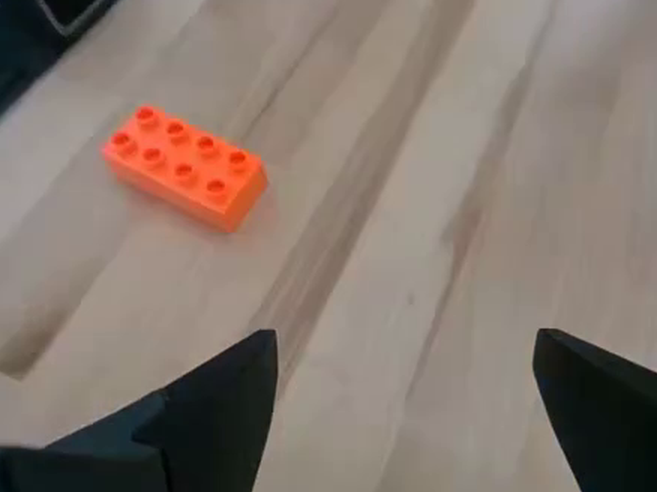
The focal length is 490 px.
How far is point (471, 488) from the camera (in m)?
0.178
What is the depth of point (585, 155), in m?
0.247
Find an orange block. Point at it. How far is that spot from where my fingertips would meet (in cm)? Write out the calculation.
Where the fingertips would meet: pixel (406, 348), depth ≈ 10.9 cm
Orange block: pixel (179, 162), depth ≈ 20.5 cm
Forward = object depth - fingertip depth = 20.5 - 10.9 = 9.6 cm
Right of the fingertips ≈ -8.7 cm
Down from the fingertips ≈ -6.2 cm
Distance = sqrt(forward^2 + right^2 + down^2) = sqrt(9.6^2 + (-8.7)^2 + (-6.2)^2) = 14.4 cm
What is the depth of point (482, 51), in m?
0.274
